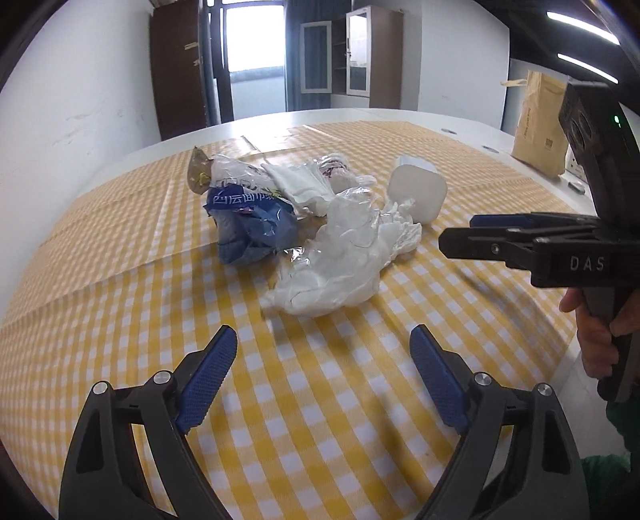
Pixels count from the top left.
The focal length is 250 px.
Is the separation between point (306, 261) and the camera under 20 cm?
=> yep
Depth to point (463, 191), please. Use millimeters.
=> 331 mm or so.
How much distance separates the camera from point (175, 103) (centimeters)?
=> Approximately 151.9 cm.
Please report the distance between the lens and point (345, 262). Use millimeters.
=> Point (345, 262) sits about 154 mm away.
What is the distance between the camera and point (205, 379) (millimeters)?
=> It's about 79 mm away.
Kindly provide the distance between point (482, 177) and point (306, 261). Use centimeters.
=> Around 43.8 cm.
